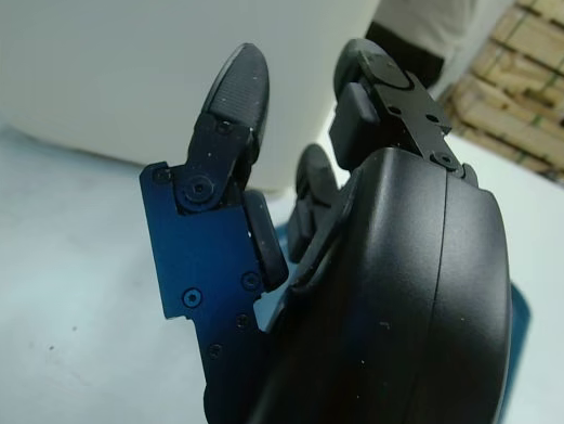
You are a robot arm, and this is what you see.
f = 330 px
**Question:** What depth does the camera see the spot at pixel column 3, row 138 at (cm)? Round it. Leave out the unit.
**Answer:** 26

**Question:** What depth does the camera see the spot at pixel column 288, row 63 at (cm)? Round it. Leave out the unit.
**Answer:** 20

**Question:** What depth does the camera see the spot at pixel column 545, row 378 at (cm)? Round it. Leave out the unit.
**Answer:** 26

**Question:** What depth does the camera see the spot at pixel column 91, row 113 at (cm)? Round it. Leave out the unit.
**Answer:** 24

